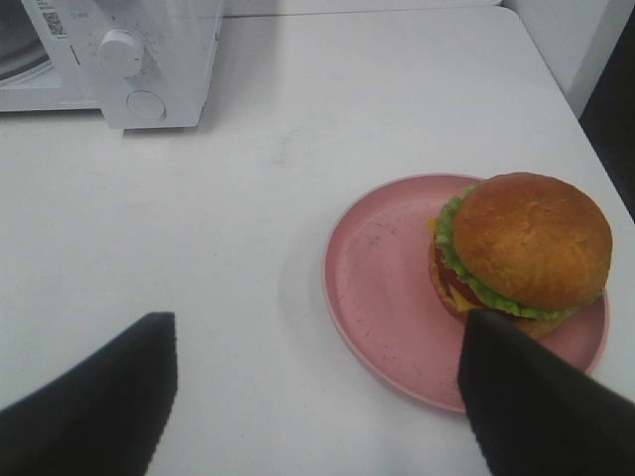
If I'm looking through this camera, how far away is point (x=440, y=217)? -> 367 millimeters
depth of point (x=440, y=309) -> 379 millimeters
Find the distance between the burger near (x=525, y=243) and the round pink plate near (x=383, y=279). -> 134 millimeters
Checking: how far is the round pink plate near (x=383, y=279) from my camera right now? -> 397 millimeters
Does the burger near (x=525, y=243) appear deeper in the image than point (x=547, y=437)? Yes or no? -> yes
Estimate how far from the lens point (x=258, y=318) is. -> 388 millimeters
